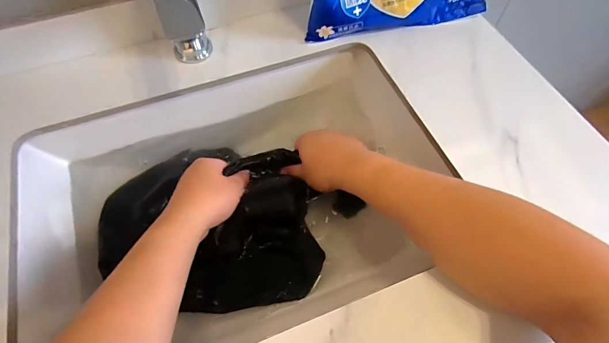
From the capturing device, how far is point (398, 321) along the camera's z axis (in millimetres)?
309

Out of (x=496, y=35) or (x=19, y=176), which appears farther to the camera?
(x=496, y=35)

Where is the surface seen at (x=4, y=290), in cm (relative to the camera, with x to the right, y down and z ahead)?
(-26.4, 10.5, 30.9)

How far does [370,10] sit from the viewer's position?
1.456 feet

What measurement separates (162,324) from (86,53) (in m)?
0.345

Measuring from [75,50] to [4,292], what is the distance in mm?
283

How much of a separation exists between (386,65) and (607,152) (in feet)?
0.861

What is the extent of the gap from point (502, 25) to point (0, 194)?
96.36 inches

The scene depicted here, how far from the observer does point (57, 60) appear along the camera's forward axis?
16.95 inches

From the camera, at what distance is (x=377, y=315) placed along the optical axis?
0.311m

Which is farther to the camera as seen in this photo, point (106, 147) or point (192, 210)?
point (106, 147)

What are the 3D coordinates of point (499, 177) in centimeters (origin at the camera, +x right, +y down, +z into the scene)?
(20.6, 0.6, 37.2)

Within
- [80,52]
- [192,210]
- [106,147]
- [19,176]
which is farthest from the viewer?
[106,147]

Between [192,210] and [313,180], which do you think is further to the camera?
[313,180]

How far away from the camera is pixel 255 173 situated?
463 mm

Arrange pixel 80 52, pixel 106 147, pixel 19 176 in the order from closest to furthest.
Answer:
pixel 19 176 < pixel 80 52 < pixel 106 147

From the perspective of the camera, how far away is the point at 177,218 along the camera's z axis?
33.9 cm

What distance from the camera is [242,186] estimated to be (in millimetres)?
419

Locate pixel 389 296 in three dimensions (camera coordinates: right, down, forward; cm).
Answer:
(7.7, 11.2, 31.6)

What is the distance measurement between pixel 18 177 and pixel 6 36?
0.565 feet

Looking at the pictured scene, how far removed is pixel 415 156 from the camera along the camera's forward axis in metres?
0.436

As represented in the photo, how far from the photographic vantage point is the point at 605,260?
9.87 inches
